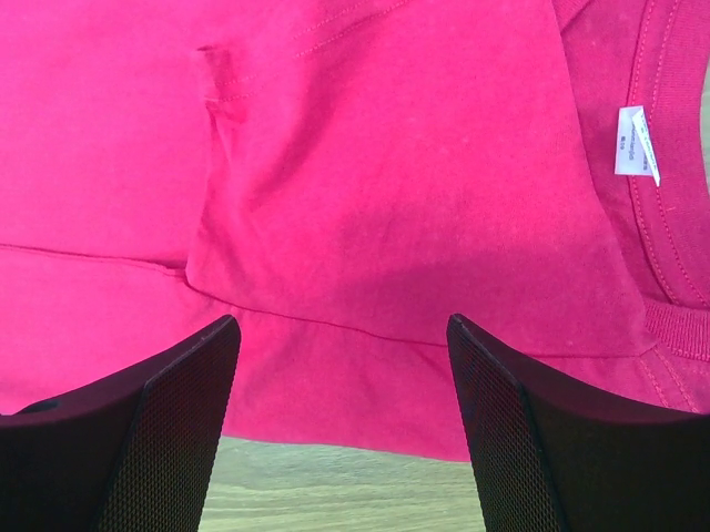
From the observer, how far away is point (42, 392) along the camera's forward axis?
10.71 inches

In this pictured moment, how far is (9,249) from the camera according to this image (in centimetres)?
26.2

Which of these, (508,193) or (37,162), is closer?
(508,193)

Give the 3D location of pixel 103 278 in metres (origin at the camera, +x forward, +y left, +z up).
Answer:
(0.247, 0.145, -0.006)

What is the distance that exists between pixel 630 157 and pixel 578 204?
25 mm

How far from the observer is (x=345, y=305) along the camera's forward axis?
0.210m

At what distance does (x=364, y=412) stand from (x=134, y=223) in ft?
0.525

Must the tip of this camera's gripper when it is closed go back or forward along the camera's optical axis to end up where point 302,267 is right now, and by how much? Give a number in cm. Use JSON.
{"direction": "forward", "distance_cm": 6.4}

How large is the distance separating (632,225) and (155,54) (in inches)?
9.43

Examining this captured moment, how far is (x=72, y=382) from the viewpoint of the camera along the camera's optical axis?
10.41 inches

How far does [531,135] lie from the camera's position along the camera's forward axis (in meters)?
0.180

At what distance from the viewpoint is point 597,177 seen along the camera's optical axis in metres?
0.178

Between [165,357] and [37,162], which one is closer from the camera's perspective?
[165,357]

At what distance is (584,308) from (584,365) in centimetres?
2.5

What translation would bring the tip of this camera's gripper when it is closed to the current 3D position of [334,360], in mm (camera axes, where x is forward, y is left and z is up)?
(65, 6, -26)

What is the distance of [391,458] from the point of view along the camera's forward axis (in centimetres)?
22.0

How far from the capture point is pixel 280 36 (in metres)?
0.203

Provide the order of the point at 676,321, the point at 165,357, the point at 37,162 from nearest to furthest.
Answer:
the point at 165,357 → the point at 676,321 → the point at 37,162

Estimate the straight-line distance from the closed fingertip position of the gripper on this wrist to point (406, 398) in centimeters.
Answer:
7.5

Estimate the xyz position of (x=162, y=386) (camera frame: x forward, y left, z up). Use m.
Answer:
(0.094, 0.042, -0.026)

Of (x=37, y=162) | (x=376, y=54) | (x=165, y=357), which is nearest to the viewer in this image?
(x=165, y=357)

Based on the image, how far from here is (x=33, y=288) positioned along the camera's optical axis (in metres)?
0.261

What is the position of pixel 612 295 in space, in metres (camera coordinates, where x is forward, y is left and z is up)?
(0.174, -0.102, -0.011)

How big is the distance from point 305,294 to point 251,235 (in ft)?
0.134

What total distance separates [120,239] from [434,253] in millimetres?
174

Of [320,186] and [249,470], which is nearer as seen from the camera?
[320,186]

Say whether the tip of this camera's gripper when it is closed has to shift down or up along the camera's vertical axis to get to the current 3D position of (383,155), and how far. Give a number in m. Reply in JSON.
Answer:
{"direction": "up", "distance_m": 0.071}
